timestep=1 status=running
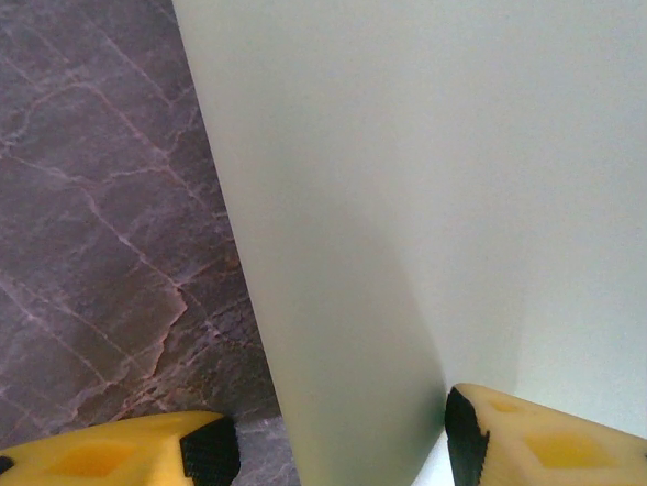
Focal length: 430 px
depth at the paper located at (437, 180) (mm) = 82
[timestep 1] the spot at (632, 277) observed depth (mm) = 97
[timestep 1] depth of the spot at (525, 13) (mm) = 77
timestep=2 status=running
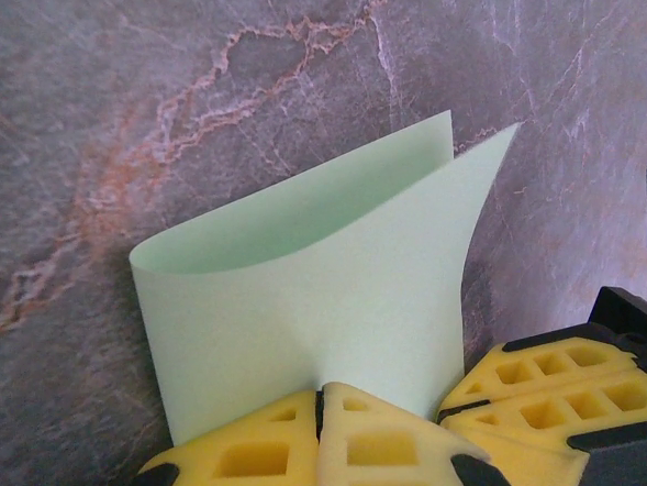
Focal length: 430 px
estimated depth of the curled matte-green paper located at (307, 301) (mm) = 85
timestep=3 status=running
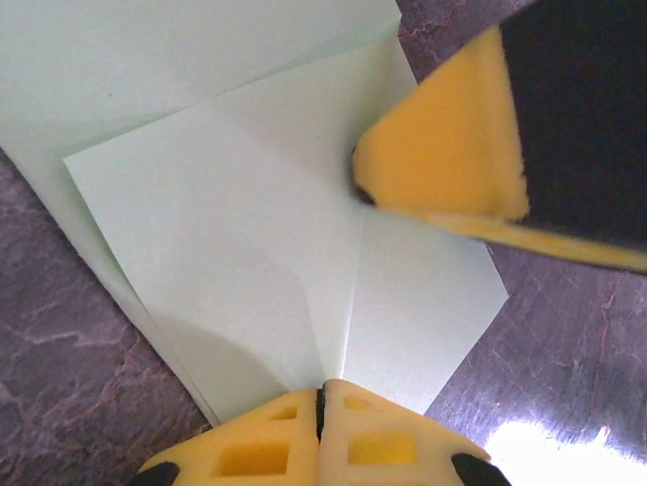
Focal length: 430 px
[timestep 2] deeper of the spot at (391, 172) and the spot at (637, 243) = spot at (637, 243)
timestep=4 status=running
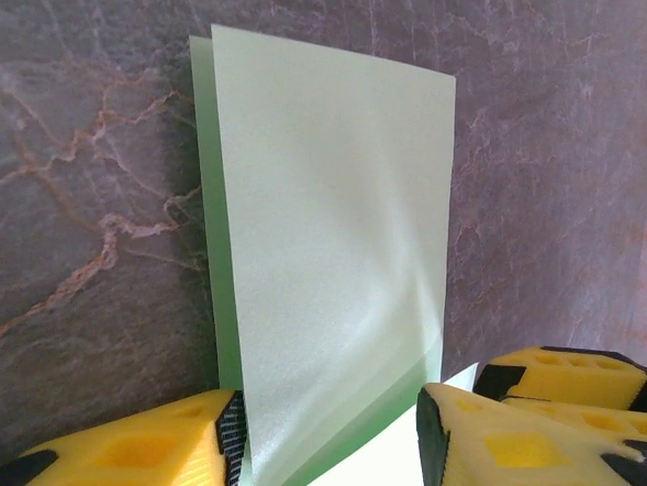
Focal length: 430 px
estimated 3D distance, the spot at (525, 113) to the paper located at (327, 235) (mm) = 161
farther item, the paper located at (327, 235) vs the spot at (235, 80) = paper located at (327, 235)
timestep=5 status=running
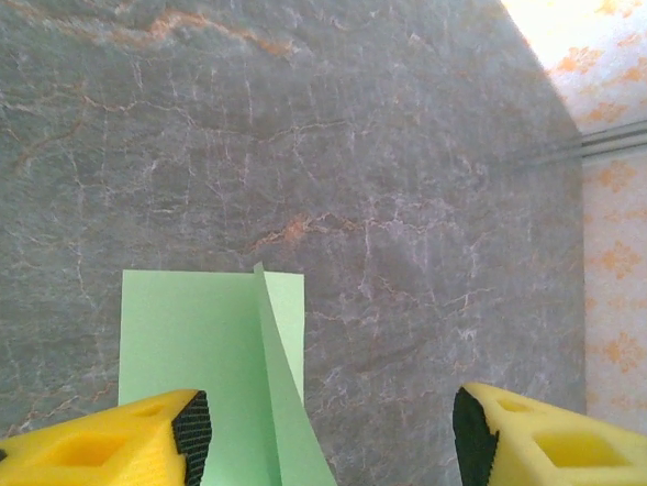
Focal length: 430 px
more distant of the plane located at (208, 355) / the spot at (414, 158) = spot at (414, 158)
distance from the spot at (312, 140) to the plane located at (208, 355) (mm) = 132
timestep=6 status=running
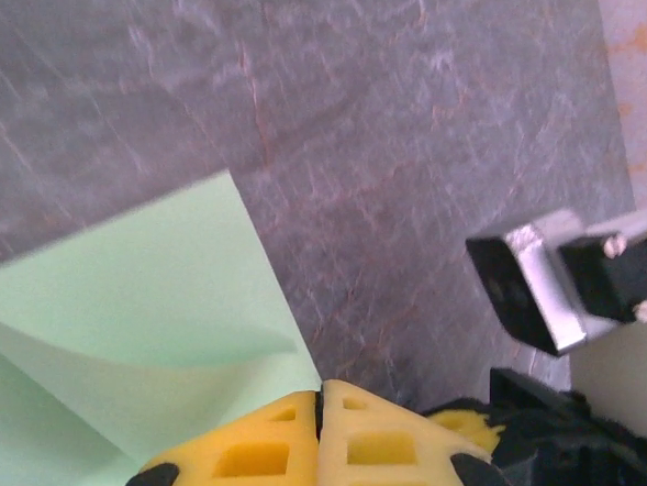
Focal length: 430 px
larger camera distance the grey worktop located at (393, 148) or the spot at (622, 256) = grey worktop located at (393, 148)
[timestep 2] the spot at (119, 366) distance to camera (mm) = 62
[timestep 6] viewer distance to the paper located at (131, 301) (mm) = 107
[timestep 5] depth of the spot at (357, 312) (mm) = 265
